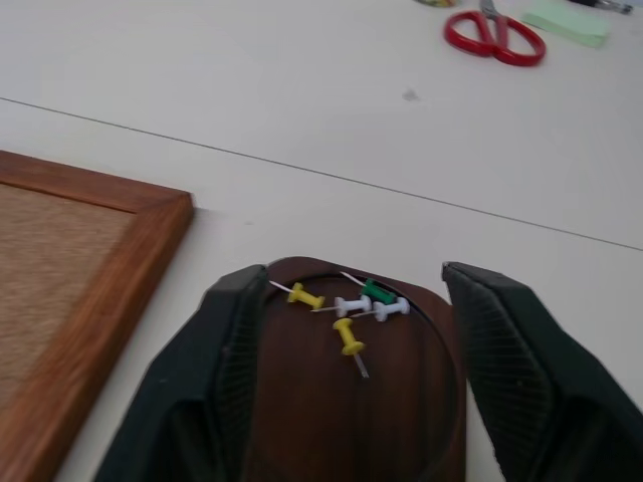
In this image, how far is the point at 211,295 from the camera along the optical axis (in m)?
0.08

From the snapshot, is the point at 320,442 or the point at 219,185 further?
the point at 219,185

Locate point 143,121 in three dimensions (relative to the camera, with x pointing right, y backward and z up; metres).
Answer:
(-0.103, -0.235, 0.072)

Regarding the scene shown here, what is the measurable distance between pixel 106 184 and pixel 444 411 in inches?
6.81

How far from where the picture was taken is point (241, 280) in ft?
0.28

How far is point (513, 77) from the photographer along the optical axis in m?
0.32

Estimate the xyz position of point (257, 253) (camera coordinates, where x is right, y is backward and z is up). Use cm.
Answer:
(-2.8, -18.6, -0.6)

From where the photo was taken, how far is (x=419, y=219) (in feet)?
0.70

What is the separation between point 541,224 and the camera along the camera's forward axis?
0.727ft

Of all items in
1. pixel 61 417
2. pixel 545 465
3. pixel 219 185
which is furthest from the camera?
pixel 219 185

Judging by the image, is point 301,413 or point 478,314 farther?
point 301,413

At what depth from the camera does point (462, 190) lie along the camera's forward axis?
23.1 cm

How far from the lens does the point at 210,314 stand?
72 mm

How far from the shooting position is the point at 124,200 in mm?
178

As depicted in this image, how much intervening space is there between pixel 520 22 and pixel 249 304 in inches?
17.30

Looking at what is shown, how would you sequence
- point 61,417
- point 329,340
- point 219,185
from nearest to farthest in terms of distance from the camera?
point 61,417, point 329,340, point 219,185

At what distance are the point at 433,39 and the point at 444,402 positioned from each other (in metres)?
0.32

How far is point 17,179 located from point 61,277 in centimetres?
6.2

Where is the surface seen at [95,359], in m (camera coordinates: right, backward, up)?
(-0.076, -0.136, -0.041)

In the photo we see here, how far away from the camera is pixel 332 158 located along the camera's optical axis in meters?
0.23

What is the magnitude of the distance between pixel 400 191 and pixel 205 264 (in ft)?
0.38

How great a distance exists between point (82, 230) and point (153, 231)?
0.03 m

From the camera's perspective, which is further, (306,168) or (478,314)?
(306,168)
